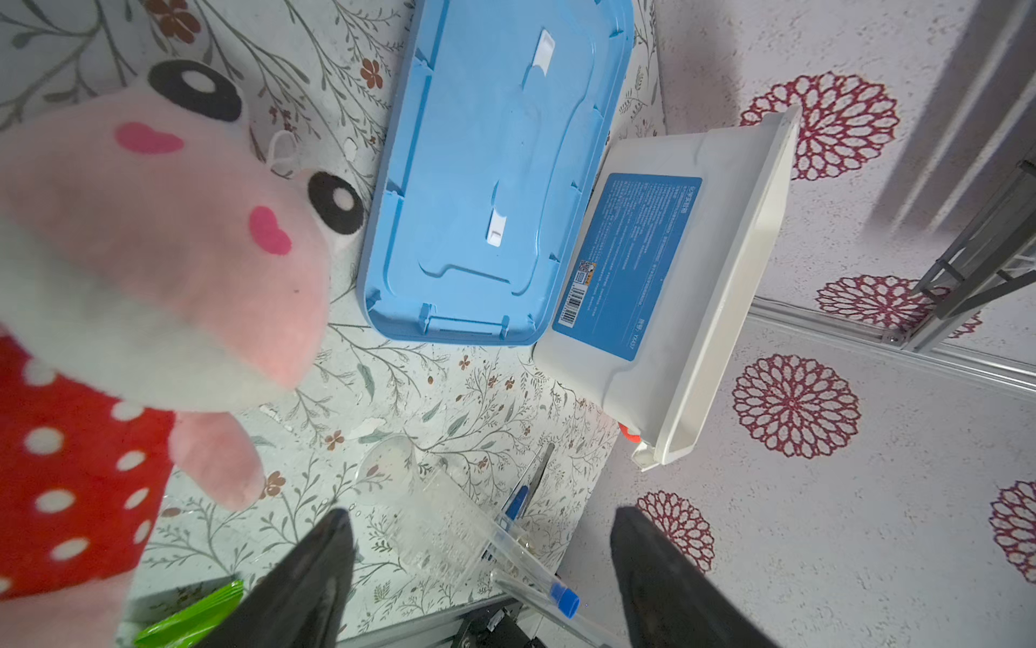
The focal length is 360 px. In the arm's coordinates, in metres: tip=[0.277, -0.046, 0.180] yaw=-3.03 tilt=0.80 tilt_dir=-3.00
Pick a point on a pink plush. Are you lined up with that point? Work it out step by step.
Pink plush: at (167, 252)
Where the gripper would land if lowered vertically: (312, 369)
Error right in the image ≈ -0.035 m
Error up in the image ≈ 0.057 m
Image right, in the arm's axes = (cos(yaw), sin(yaw)) = (cos(-3.03), sin(-3.03)) = (-0.994, -0.111)
Image up, in the arm's axes = (-sin(yaw), cos(yaw)) = (0.111, -0.994)
Move = error right · image right + error up · image up = -0.035 · (-0.994, -0.111) + 0.057 · (0.111, -0.994) = (0.041, -0.053) m
Target = tip + move = (0.277, -0.046) + (0.041, -0.053) = (0.318, -0.099) m
Length of the move = √(0.041² + (-0.053)²) = 0.067 m
Lined up (within 0.02 m)? 0.067 ≥ 0.02, so no
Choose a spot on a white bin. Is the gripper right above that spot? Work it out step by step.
White bin: at (656, 390)
Where the gripper would land if lowered vertically: (312, 369)
Error right in the image ≈ 0.264 m
Error up in the image ≈ -0.111 m
Image right, in the arm's axes = (cos(yaw), sin(yaw)) = (cos(-3.03), sin(-3.03)) = (-0.994, -0.111)
Image up, in the arm's axes = (-sin(yaw), cos(yaw)) = (0.111, -0.994)
Move = error right · image right + error up · image up = 0.264 · (-0.994, -0.111) + (-0.111) · (0.111, -0.994) = (-0.275, 0.081) m
Target = tip + move = (0.277, -0.046) + (-0.275, 0.081) = (0.002, 0.035) m
Length of the move = √((-0.275)² + 0.081²) = 0.287 m
Lined up (within 0.02 m)? 0.287 ≥ 0.02, so no
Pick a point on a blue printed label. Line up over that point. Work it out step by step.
Blue printed label: at (642, 212)
Where the gripper would land if lowered vertically: (312, 369)
Error right in the image ≈ 0.351 m
Error up in the image ≈ 0.020 m
Image right, in the arm's axes = (cos(yaw), sin(yaw)) = (cos(-3.03), sin(-3.03)) = (-0.994, -0.111)
Image up, in the arm's axes = (-sin(yaw), cos(yaw)) = (0.111, -0.994)
Move = error right · image right + error up · image up = 0.351 · (-0.994, -0.111) + 0.020 · (0.111, -0.994) = (-0.347, -0.059) m
Target = tip + move = (0.277, -0.046) + (-0.347, -0.059) = (-0.070, -0.105) m
Length of the move = √((-0.347)² + (-0.059)²) = 0.352 m
Lined up to begin with (within 0.02 m)? 0.352 ≥ 0.02, so no
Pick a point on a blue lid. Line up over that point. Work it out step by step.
Blue lid: at (512, 71)
Where the gripper would land if lowered vertically: (312, 369)
Error right in the image ≈ 0.209 m
Error up in the image ≈ 0.131 m
Image right, in the arm's axes = (cos(yaw), sin(yaw)) = (cos(-3.03), sin(-3.03)) = (-0.994, -0.111)
Image up, in the arm's axes = (-sin(yaw), cos(yaw)) = (0.111, -0.994)
Move = error right · image right + error up · image up = 0.209 · (-0.994, -0.111) + 0.131 · (0.111, -0.994) = (-0.193, -0.153) m
Target = tip + move = (0.277, -0.046) + (-0.193, -0.153) = (0.084, -0.199) m
Length of the move = √((-0.193)² + (-0.153)²) = 0.246 m
Lined up to begin with (within 0.02 m)? 0.246 ≥ 0.02, so no
